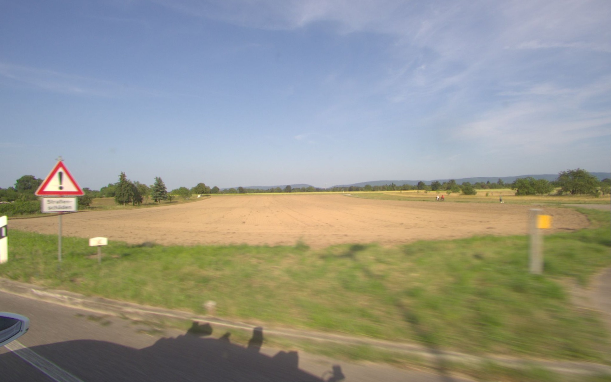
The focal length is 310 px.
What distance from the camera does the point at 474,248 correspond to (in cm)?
743

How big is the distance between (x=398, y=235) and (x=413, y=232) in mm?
1849

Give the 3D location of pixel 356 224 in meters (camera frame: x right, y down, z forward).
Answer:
(3.39, 1.81, 20.99)

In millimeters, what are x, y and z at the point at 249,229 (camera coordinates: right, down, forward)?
(-3339, 1877, 18538)

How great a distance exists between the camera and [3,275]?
18.7ft

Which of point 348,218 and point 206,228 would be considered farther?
point 348,218

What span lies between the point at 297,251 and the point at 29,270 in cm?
521

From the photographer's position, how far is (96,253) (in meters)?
7.83

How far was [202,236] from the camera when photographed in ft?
49.8

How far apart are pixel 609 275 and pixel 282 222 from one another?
19.9 m

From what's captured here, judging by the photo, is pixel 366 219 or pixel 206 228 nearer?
pixel 206 228

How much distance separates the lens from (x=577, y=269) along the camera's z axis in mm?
5792

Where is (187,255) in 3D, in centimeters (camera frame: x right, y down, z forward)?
(-279, 133, 734)

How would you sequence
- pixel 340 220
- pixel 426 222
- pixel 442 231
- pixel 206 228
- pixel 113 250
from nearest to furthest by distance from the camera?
pixel 113 250 → pixel 442 231 → pixel 206 228 → pixel 426 222 → pixel 340 220

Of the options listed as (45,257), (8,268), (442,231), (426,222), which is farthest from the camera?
(426,222)

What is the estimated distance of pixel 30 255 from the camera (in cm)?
759

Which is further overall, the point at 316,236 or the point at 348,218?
the point at 348,218

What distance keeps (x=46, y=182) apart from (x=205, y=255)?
357 centimetres

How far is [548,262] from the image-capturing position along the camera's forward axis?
5.45 meters

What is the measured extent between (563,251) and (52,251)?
12.7 metres

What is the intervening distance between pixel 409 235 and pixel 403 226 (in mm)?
5024

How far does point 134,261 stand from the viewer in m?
6.57

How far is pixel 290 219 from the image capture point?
27.5m
